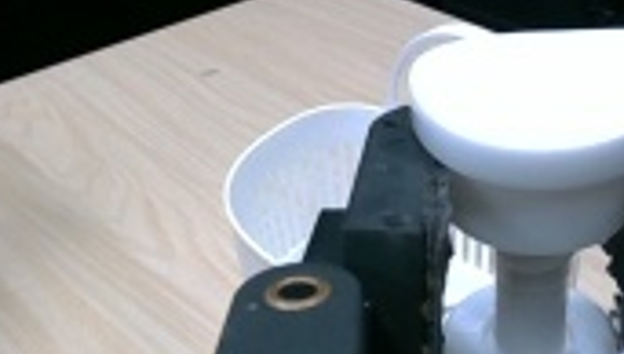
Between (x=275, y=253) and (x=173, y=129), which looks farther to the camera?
(x=173, y=129)

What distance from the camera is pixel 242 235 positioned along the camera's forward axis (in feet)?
1.07

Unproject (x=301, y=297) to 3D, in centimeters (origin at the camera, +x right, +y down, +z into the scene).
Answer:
(-0.1, 1.1, 7.4)

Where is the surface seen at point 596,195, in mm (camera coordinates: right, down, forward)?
(32, 2, 86)

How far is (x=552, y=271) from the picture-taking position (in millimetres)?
95

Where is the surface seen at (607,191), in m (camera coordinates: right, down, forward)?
(0.034, 0.002, 0.087)

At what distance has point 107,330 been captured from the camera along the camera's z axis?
1.444 ft

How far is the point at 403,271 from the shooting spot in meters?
0.08

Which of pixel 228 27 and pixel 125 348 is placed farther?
pixel 228 27

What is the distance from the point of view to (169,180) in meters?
0.55

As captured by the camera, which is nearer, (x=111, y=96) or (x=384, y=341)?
(x=384, y=341)

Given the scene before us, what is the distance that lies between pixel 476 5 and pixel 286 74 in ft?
4.16

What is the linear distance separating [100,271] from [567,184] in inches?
16.72

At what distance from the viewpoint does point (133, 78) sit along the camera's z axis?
68.2 centimetres

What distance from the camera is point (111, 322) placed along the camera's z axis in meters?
0.45

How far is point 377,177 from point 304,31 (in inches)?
25.91

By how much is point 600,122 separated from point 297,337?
4.1 cm

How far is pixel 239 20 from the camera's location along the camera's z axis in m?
0.77

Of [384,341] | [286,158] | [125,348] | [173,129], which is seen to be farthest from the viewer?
[173,129]

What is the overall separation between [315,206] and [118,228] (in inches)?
6.05

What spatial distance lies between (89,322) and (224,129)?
0.20 metres

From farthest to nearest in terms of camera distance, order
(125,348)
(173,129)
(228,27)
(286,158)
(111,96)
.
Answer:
(228,27) → (111,96) → (173,129) → (125,348) → (286,158)

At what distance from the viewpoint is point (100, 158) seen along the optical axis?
58.2 centimetres
